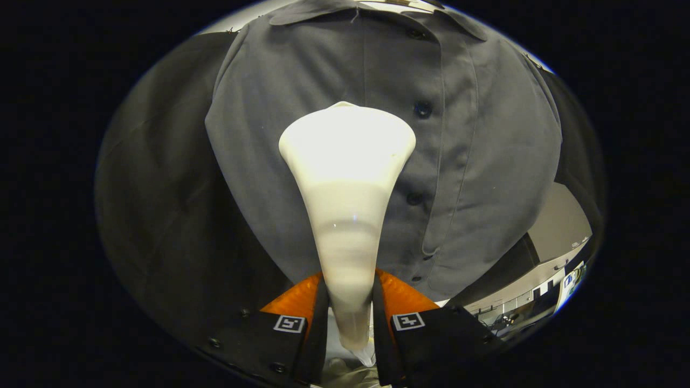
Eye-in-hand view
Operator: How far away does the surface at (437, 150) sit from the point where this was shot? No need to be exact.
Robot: 15 cm
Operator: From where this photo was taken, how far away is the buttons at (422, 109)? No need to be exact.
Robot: 13 cm
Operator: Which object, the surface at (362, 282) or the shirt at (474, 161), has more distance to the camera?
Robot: The shirt at (474, 161)
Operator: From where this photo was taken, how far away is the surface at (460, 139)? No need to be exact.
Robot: 14 cm
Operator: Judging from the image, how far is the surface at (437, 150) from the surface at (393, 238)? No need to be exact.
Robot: 14 cm
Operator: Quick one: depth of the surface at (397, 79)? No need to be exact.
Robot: 11 cm
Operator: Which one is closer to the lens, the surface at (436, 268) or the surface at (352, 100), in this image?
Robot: The surface at (352, 100)
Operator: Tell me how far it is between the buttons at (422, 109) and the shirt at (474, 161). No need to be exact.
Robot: 9 cm
